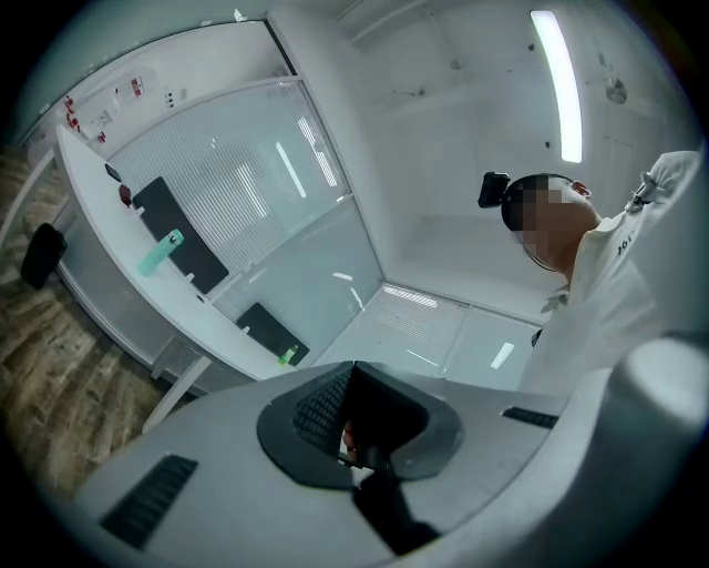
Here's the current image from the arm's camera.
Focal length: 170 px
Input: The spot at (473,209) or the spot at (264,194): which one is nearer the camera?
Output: the spot at (264,194)
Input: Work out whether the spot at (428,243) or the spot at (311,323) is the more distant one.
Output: the spot at (428,243)
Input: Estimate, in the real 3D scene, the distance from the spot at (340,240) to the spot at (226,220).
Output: about 1.05 m
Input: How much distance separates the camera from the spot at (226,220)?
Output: about 0.96 m
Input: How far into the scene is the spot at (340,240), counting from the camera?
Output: about 1.70 m
